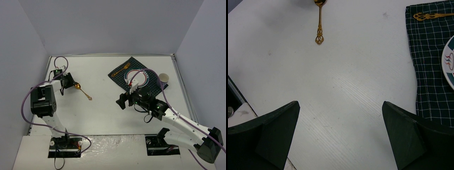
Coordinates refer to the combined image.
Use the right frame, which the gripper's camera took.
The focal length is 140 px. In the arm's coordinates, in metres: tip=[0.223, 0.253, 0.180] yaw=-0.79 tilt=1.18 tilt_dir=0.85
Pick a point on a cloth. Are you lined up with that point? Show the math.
Cloth: pixel (431, 70)
Where the gripper would land if it went straight down: (355, 118)
Offset right in the picture ≈ 0.173 m
Offset up in the picture ≈ 0.098 m
Picture right, in the arm's axes = (cos(yaw), sin(yaw)) = (cos(-0.79), sin(-0.79)) = (0.704, -0.710)
Picture up, in the arm's axes = (-sin(yaw), cos(yaw)) = (0.710, 0.704)
Move = offset right · picture right + offset up · picture up = 0.173 · (0.704, -0.710) + 0.098 · (0.710, 0.704) = (0.191, -0.054) m
Goal = tip + move = (0.223, 0.253) + (0.191, -0.054) = (0.414, 0.199) m
Length of the move = √(0.191² + (-0.054)²) = 0.198 m
Lined up (within 0.02 m)? 0.198 ≥ 0.02, so no
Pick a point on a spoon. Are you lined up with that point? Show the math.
Spoon: pixel (319, 25)
Where the gripper would land if it went straight down: (355, 118)
Offset right in the picture ≈ -0.097 m
Offset up in the picture ≈ 0.271 m
Picture right, in the arm's axes = (cos(yaw), sin(yaw)) = (cos(-0.79), sin(-0.79)) = (0.704, -0.710)
Picture up, in the arm's axes = (-sin(yaw), cos(yaw)) = (0.710, 0.704)
Move = offset right · picture right + offset up · picture up = -0.097 · (0.704, -0.710) + 0.271 · (0.710, 0.704) = (0.124, 0.260) m
Goal = tip + move = (0.223, 0.253) + (0.124, 0.260) = (0.347, 0.513) m
Length of the move = √(0.124² + 0.260²) = 0.288 m
Lined up (within 0.02 m)? 0.288 ≥ 0.02, so no
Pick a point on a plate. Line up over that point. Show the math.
Plate: pixel (450, 60)
Where the gripper would land if it went straight down: (355, 118)
Offset right in the picture ≈ 0.214 m
Offset up in the picture ≈ 0.116 m
Picture right, in the arm's axes = (cos(yaw), sin(yaw)) = (cos(-0.79), sin(-0.79)) = (0.704, -0.710)
Picture up, in the arm's axes = (-sin(yaw), cos(yaw)) = (0.710, 0.704)
Move = offset right · picture right + offset up · picture up = 0.214 · (0.704, -0.710) + 0.116 · (0.710, 0.704) = (0.233, -0.070) m
Goal = tip + move = (0.223, 0.253) + (0.233, -0.070) = (0.456, 0.183) m
Length of the move = √(0.233² + (-0.070)²) = 0.243 m
Lined up to begin with (within 0.02 m)? 0.243 ≥ 0.02, so no
